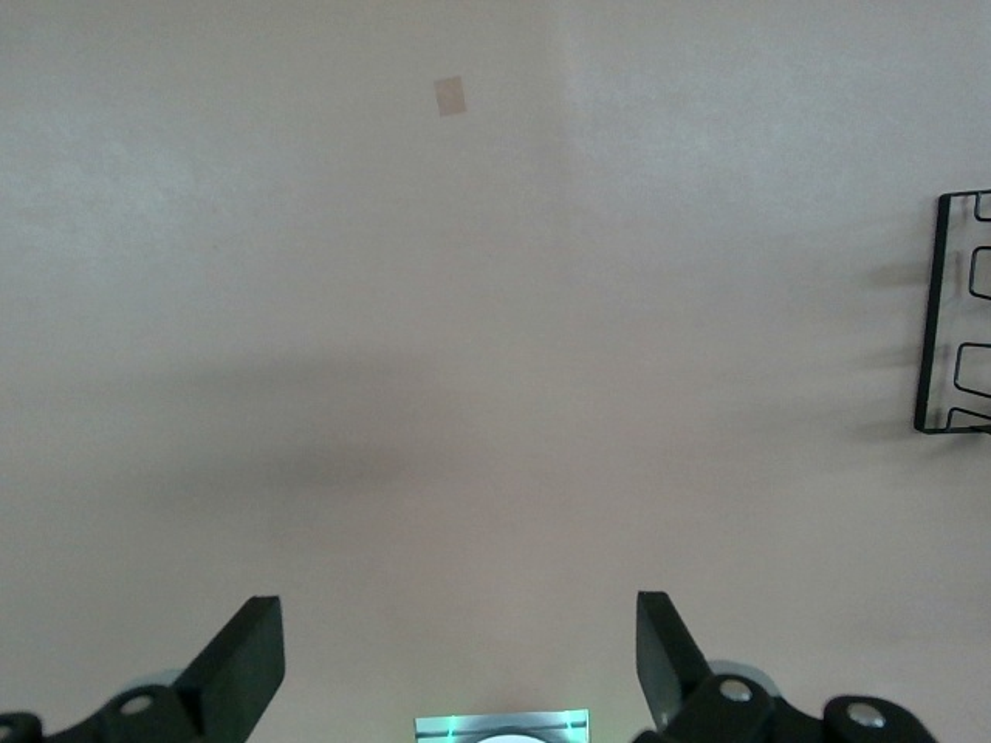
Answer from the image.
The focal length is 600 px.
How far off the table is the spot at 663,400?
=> approximately 0 mm
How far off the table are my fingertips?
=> approximately 415 mm
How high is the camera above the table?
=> approximately 561 mm
